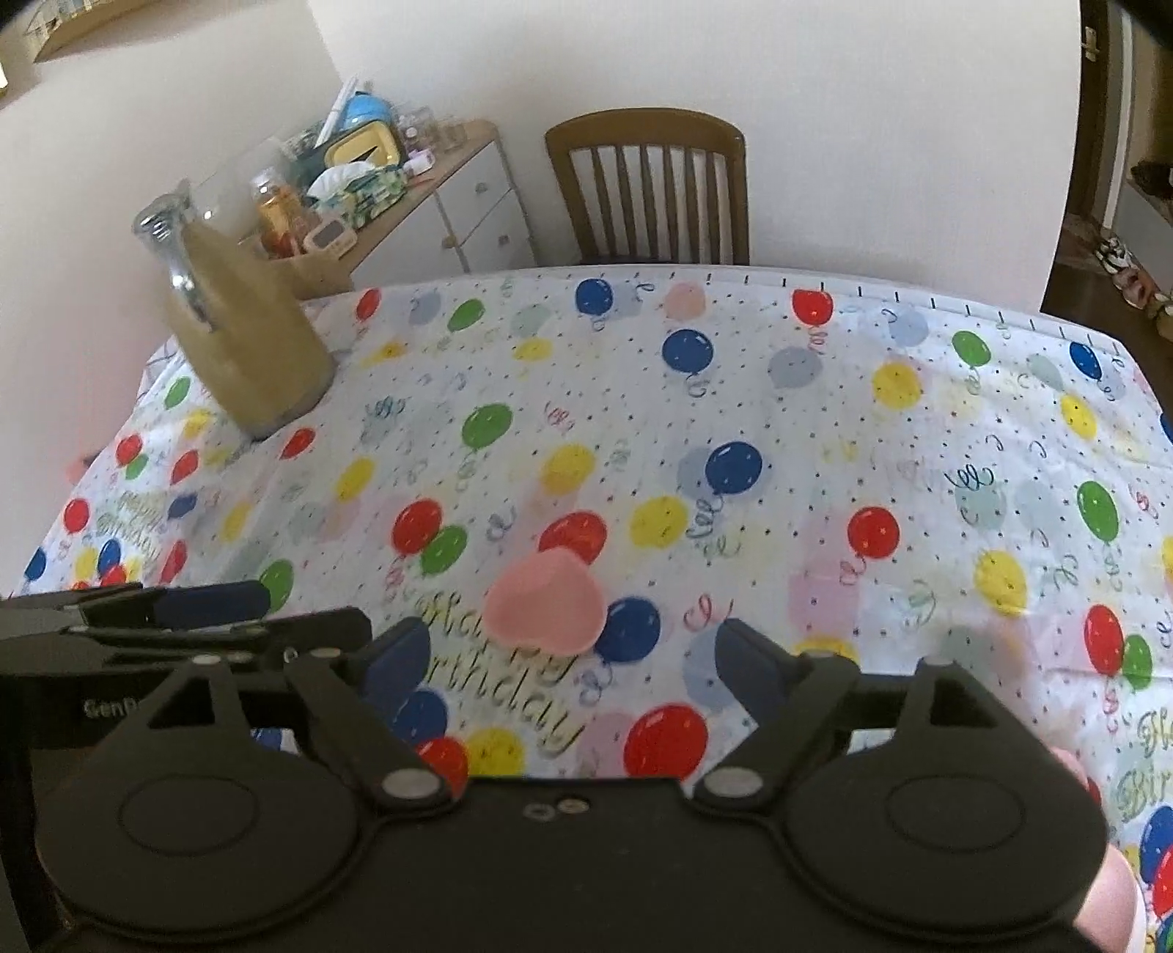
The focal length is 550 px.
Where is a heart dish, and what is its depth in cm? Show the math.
Position in the image: (546, 604)
Endpoints: (538, 650), (554, 548)
Span in the image = √((554 − 538)² + (650 − 548)²) = 103 px
Actual span ≈ 6.4 cm
Depth = focal length × actual span ÷ span in the image = 550 × 6.4 ÷ 103 = 34.2 cm
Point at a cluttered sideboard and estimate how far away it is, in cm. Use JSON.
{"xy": [411, 191], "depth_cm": 86.0}
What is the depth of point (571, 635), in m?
0.306
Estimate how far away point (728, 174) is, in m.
0.848
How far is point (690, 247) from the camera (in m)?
1.078
